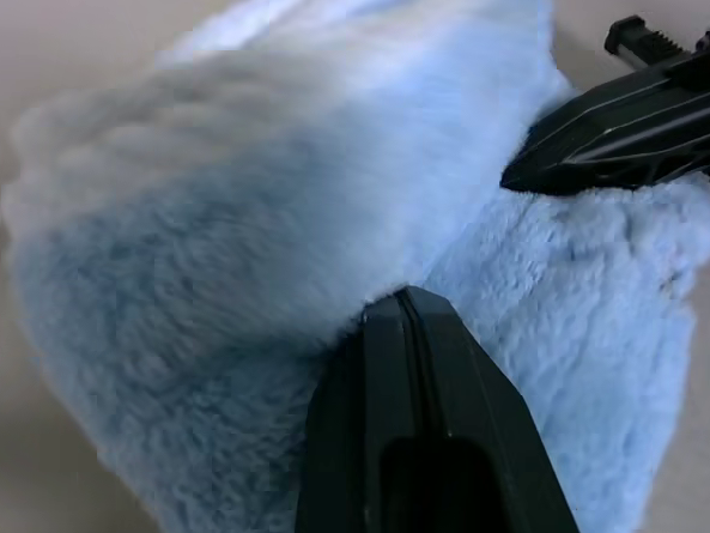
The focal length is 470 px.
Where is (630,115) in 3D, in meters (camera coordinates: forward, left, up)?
(0.115, -0.067, 0.037)

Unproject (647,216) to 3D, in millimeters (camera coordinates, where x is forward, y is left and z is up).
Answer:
(122, -75, 13)

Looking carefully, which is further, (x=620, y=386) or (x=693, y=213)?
(x=693, y=213)

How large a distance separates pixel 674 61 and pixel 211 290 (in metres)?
0.13

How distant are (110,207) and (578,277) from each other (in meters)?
0.09

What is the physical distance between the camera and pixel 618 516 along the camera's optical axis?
8.3cm

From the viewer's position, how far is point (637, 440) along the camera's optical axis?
91 mm

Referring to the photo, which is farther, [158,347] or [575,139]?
[575,139]

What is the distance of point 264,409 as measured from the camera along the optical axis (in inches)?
2.84

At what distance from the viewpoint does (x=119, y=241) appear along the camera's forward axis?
0.07 metres

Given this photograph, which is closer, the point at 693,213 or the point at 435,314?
the point at 435,314

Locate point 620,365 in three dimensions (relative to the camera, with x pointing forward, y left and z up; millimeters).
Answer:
(93, -52, -20)

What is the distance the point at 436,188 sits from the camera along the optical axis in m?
0.09

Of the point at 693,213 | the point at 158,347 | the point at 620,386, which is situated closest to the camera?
the point at 158,347

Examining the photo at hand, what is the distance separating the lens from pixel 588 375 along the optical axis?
8.9 cm

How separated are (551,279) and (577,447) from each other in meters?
0.04

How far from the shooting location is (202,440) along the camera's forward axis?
0.07 m

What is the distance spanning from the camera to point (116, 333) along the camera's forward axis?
0.07m

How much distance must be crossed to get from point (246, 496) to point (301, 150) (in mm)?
52

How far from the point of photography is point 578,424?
3.33 inches

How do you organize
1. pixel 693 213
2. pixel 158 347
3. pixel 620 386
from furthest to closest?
1. pixel 693 213
2. pixel 620 386
3. pixel 158 347

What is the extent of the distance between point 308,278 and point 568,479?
0.181 feet

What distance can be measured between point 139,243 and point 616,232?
0.11m
